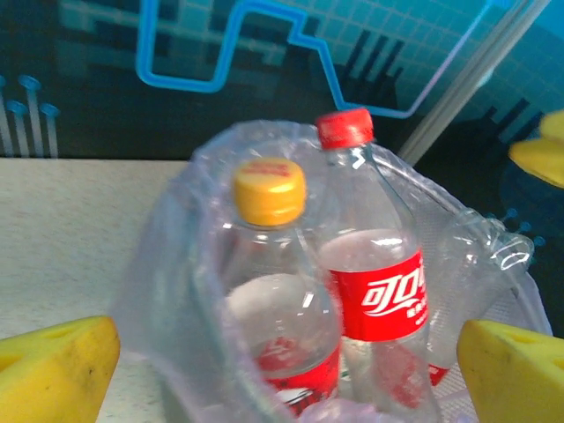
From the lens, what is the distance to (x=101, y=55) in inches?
17.78

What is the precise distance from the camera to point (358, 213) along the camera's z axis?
19.1cm

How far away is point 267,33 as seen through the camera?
519 millimetres

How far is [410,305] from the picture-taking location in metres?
0.19

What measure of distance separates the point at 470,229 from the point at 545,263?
53.1cm

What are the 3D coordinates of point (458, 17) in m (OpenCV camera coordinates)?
(0.332, -0.364, 0.637)

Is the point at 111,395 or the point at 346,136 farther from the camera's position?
the point at 111,395

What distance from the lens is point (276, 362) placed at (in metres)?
0.16

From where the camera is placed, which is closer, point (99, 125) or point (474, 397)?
point (474, 397)

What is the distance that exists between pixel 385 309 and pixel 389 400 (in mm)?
68

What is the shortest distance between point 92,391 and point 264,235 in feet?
0.27

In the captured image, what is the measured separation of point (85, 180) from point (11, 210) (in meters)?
0.10

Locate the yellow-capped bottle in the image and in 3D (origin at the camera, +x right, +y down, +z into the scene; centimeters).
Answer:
[269, 189], at (-0.5, -0.8, 13.0)

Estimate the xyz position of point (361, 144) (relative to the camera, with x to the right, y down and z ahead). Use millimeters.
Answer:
(43, -36, 186)

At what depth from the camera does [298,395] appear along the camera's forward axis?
16.7 cm

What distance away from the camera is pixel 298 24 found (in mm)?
528

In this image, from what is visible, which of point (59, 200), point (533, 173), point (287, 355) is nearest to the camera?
point (287, 355)

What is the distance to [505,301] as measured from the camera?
0.26 metres
